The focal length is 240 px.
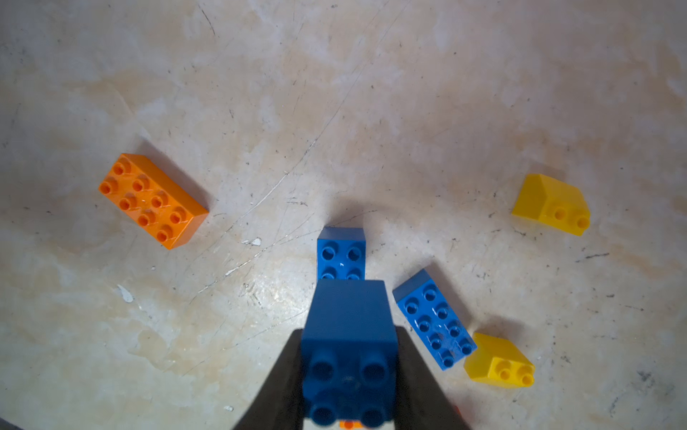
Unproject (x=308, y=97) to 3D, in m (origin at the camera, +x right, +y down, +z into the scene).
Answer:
(-0.028, -0.080, 0.183)

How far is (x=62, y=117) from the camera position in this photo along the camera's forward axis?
185 mm

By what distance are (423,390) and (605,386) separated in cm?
26.6

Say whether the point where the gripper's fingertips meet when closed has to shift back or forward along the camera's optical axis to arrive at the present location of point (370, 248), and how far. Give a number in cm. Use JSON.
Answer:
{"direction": "forward", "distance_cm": 10.0}

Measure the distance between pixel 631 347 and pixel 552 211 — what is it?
0.16 meters

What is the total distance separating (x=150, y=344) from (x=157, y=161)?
0.475 ft

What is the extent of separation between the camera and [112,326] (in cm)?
20.4

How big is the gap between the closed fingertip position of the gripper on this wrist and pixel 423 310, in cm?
10.4

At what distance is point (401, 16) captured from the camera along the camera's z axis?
6.94 inches

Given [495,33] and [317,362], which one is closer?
[317,362]

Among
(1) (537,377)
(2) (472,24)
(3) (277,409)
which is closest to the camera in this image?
(3) (277,409)

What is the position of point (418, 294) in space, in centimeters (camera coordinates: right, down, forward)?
(5.4, 5.7, 17.8)

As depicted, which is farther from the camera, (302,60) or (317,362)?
(302,60)

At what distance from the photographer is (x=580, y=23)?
17.6 cm

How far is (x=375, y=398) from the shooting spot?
0.08 metres

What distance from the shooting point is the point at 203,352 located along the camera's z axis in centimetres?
20.5

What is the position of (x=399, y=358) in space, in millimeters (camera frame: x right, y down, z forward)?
(17, 44, 77)

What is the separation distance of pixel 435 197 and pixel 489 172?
4.5 centimetres

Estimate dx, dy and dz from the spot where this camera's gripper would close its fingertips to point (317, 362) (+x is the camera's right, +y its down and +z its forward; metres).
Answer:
(-0.009, -0.007, -0.020)

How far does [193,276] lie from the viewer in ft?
0.65

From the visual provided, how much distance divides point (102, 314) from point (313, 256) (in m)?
0.19

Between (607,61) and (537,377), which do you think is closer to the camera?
(607,61)

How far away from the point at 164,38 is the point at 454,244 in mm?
266

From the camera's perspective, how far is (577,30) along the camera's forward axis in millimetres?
177

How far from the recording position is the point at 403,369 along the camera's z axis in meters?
0.07

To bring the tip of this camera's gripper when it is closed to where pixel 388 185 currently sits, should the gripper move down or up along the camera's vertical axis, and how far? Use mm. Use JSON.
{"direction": "up", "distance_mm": 70}

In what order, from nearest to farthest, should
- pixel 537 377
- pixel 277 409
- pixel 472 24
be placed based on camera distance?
pixel 277 409 → pixel 472 24 → pixel 537 377
